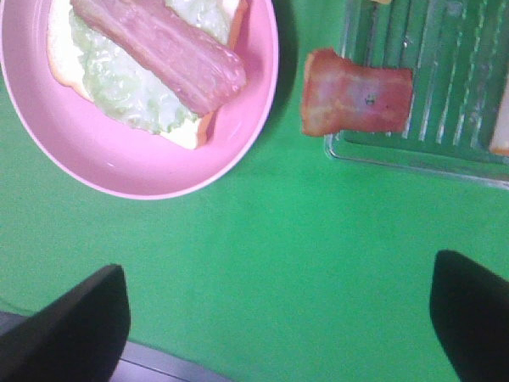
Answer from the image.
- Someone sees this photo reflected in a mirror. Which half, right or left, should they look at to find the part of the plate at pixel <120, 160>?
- right
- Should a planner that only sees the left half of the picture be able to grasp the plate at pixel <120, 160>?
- yes
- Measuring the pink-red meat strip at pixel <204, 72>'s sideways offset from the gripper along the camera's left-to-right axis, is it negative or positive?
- negative
